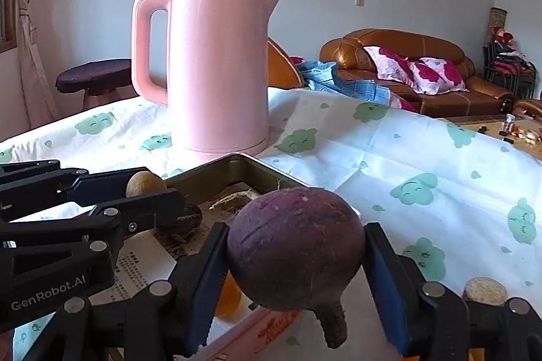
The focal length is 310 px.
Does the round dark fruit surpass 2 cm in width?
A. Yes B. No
A. Yes
